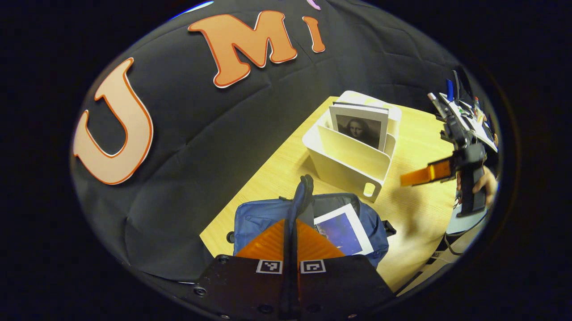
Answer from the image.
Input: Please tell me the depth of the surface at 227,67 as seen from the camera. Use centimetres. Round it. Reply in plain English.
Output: Measured from the camera, the surface at 227,67 is 27 centimetres away.
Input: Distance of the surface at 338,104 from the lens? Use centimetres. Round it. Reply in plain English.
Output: Looking through the camera, the surface at 338,104 is about 33 centimetres away.
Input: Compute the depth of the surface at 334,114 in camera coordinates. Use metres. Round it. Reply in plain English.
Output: The camera sees the surface at 334,114 at a depth of 0.35 metres.
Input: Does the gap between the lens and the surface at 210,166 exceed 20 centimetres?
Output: Yep
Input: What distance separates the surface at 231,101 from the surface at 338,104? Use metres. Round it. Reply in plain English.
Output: In the real scene, the surface at 231,101 and the surface at 338,104 are separated by 0.29 metres, point to point.
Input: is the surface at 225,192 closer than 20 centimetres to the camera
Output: Nope
